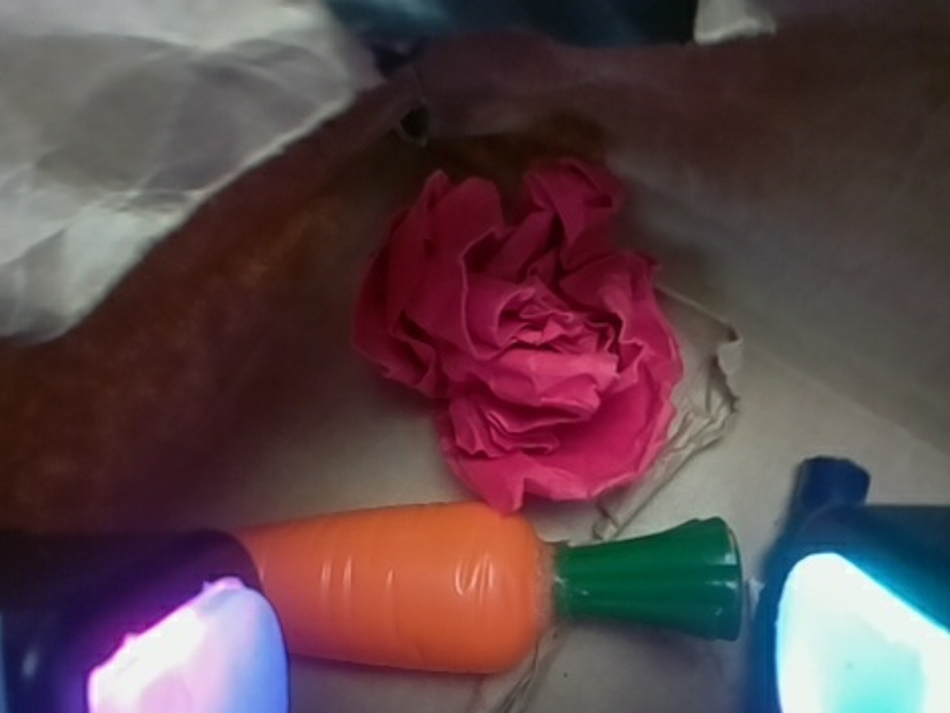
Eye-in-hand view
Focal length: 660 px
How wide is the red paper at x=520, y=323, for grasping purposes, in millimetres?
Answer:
It measures about 51 mm.
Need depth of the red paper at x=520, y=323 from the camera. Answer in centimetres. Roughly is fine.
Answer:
It's 10 cm away.
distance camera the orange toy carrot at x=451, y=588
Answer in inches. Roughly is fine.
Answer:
It's about 4 in away.
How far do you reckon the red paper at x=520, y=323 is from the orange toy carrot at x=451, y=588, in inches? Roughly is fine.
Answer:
approx 2 in
